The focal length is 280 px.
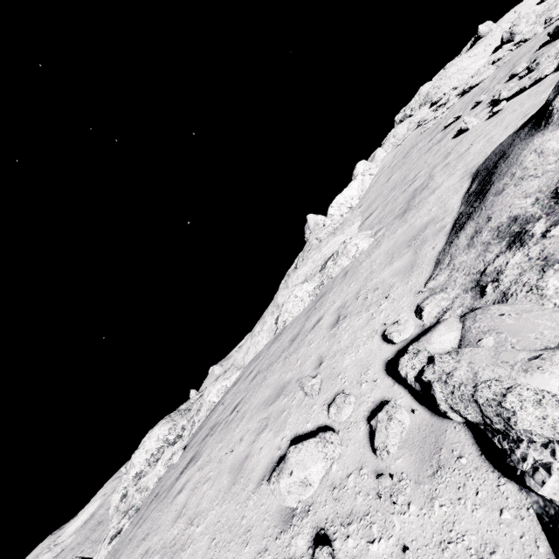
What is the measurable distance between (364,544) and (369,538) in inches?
3.2

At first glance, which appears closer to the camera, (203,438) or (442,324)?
(442,324)

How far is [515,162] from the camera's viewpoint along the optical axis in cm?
529

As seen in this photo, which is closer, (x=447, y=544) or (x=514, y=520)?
(x=514, y=520)

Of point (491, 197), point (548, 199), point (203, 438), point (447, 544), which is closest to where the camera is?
point (447, 544)

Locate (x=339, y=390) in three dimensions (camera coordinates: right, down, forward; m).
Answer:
(1.10, 2.04, 5.13)

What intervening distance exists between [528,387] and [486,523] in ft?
4.07

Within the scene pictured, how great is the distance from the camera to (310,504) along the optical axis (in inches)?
149

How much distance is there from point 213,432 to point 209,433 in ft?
1.64

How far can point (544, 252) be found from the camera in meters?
3.52

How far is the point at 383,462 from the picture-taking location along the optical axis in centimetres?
350

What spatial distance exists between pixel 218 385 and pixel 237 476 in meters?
8.14

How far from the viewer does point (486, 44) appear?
5784 centimetres

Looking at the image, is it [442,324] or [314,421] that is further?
[314,421]

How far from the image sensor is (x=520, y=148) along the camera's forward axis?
5516mm

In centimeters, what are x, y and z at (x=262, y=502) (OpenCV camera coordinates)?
(-27, 360, 450)

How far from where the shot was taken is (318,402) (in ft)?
17.5

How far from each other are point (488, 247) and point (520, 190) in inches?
44.1

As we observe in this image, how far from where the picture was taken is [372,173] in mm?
24438

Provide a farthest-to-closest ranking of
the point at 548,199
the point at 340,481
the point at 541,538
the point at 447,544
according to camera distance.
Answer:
the point at 548,199 > the point at 340,481 > the point at 447,544 > the point at 541,538

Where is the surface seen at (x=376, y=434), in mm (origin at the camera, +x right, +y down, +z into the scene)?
(1256, 2000, 3605)

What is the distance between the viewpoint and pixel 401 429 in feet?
11.5

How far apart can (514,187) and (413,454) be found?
4.67 m
